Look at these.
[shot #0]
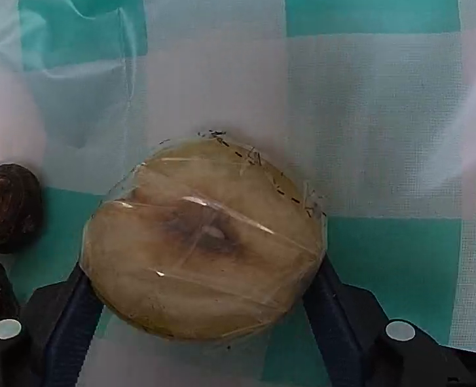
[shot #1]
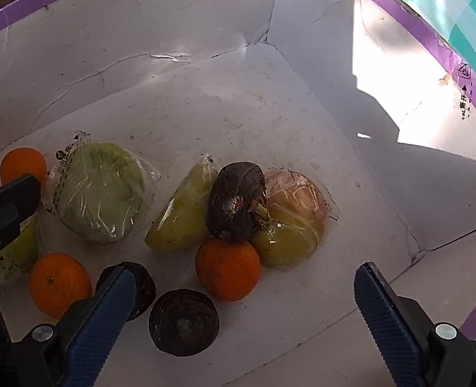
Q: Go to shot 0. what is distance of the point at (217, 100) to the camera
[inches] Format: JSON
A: {"result_in": 5.5}
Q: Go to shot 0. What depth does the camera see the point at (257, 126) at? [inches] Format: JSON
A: {"result_in": 5.3}
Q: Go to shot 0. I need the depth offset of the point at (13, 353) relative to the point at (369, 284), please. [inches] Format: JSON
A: {"result_in": -2.1}
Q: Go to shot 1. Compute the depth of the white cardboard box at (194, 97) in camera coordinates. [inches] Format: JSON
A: {"result_in": 9.6}
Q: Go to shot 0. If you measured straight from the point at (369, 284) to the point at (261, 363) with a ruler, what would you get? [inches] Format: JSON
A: {"result_in": 1.7}
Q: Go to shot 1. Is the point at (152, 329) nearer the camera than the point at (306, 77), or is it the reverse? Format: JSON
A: {"result": "point at (152, 329)"}
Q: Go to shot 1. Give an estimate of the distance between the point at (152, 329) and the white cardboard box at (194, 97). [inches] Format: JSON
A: {"result_in": 7.0}
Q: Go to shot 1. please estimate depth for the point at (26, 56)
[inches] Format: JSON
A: {"result_in": 6.5}
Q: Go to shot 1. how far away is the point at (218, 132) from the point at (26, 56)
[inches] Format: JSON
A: {"result_in": 6.4}
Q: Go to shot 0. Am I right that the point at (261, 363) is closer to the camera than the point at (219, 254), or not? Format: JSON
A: {"result": false}
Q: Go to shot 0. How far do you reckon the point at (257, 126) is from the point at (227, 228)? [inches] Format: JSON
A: {"result_in": 1.8}
